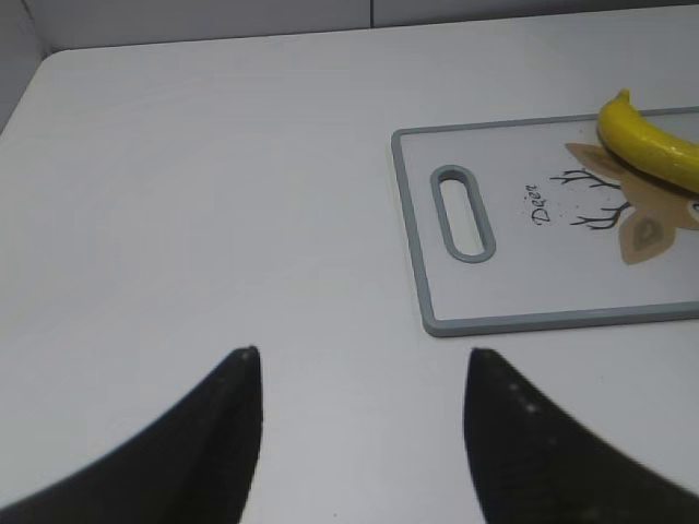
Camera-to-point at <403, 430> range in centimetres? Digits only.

33.7

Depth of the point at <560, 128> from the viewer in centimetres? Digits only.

51.1

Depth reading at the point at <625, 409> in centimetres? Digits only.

34.2

